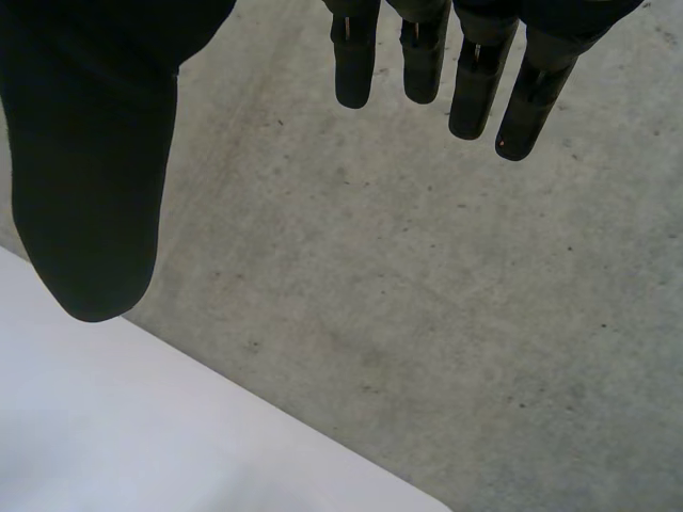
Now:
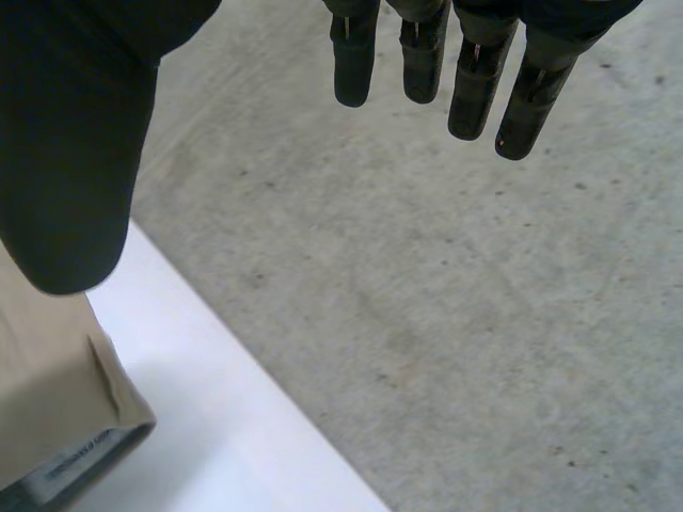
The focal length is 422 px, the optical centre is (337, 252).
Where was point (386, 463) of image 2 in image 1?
[391, 448]
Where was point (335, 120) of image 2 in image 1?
[270, 214]
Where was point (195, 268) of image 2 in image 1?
[207, 353]
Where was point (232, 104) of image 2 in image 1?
[192, 226]
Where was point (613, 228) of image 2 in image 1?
[495, 228]
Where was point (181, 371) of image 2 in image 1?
[220, 435]
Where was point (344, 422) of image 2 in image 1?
[351, 429]
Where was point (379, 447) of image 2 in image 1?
[382, 438]
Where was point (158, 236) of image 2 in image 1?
[172, 338]
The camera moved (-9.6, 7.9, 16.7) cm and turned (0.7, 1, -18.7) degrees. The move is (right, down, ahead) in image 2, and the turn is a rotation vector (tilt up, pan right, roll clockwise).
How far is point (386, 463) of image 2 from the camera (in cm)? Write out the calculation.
Match in image 1: (391, 448)
Lens distortion: small
With the camera's turn undone = (391, 448) rotated by (-0.7, -1, 18.7) degrees = (317, 460)
Shift in x = 317 - 386 = -69 px
Pixels from centre = 317 - 337 = -20 px
Depth = (focal length * move right - pixels from centre * move ahead) / shift = (422 * (-9.6) - (-20) * 16.7) / (-69) = (-4051.2 - (-334)) / (-69) = -3717.2 / (-69) = 53.9 cm
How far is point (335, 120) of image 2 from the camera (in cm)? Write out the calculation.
Match in image 1: (270, 214)
Lens distortion: small
With the camera's turn undone = (270, 214) rotated by (-0.7, -1, 18.7) degrees = (278, 198)
Shift in y = 198 - 120 = 78 px
Pixels from centre = 198 - 252 = -54 px
Depth = (focal length * move down - pixels from centre * move ahead) / shift = (422 * 7.9 - (-54) * 16.7) / 78 = (3333.8 - (-901.8)) / 78 = 4235.6 / 78 = 54.3 cm
